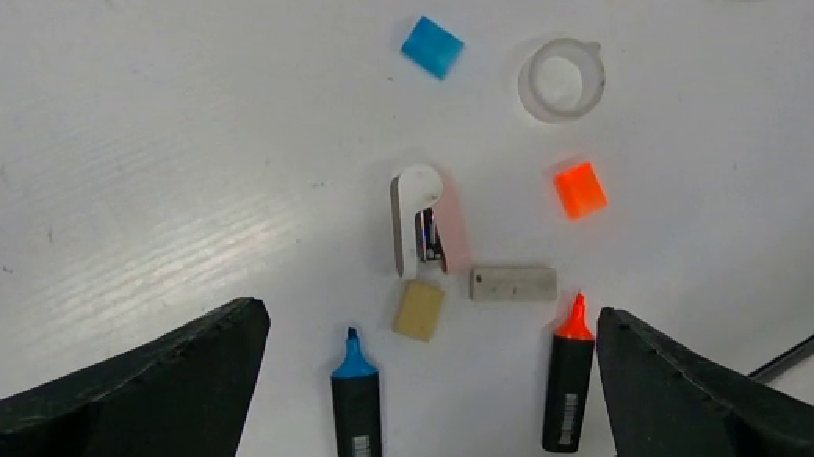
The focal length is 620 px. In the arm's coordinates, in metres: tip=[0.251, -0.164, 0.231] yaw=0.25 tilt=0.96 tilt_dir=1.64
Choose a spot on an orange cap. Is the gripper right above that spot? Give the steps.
Orange cap: at (572, 329)
Going straight down, the gripper lands at: (348, 295)
Gap right in the picture ~ 0.139 m
Gap up in the picture ~ -0.020 m
Picture right, in the arm's axes = (cos(yaw), sin(yaw)) = (cos(0.25), sin(0.25)) = (0.969, 0.247)
Picture up, in the arm's axes = (-sin(yaw), cos(yaw)) = (-0.247, 0.969)
Move = gap right * picture right + gap up * picture up = 0.139 * (0.969, 0.247) + (-0.020) * (-0.247, 0.969) = (0.140, 0.015) m
Target = tip + move = (0.251, -0.164) + (0.140, 0.015) = (0.391, -0.149) m
Distance to move = sqrt(0.140**2 + 0.015**2) = 0.141 m
Lined up (within 0.02 m)? 0.141 >= 0.02, so no
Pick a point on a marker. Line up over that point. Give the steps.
Marker: at (356, 379)
Going straight down, the gripper lands at: (348, 295)
Gap right in the picture ~ 0.004 m
Gap up in the picture ~ -0.048 m
Picture right, in the arm's axes = (cos(yaw), sin(yaw)) = (cos(0.25), sin(0.25)) = (0.969, 0.247)
Picture up, in the arm's axes = (-sin(yaw), cos(yaw)) = (-0.247, 0.969)
Move = gap right * picture right + gap up * picture up = 0.004 * (0.969, 0.247) + (-0.048) * (-0.247, 0.969) = (0.016, -0.046) m
Target = tip + move = (0.251, -0.164) + (0.016, -0.046) = (0.267, -0.210) m
Distance to move = sqrt(0.016**2 + (-0.046)**2) = 0.049 m
Lined up already (within 0.02 m)? 0.049 >= 0.02, so no
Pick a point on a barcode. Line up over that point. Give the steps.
Barcode: at (569, 398)
Going straight down, the gripper lands at: (348, 295)
Gap right in the picture ~ 0.136 m
Gap up in the picture ~ -0.063 m
Picture right, in the arm's axes = (cos(yaw), sin(yaw)) = (cos(0.25), sin(0.25)) = (0.969, 0.247)
Picture up, in the arm's axes = (-sin(yaw), cos(yaw)) = (-0.247, 0.969)
Move = gap right * picture right + gap up * picture up = 0.136 * (0.969, 0.247) + (-0.063) * (-0.247, 0.969) = (0.147, -0.027) m
Target = tip + move = (0.251, -0.164) + (0.147, -0.027) = (0.398, -0.191) m
Distance to move = sqrt(0.147**2 + (-0.027)**2) = 0.149 m
Lined up already (within 0.02 m)? 0.149 >= 0.02, so no
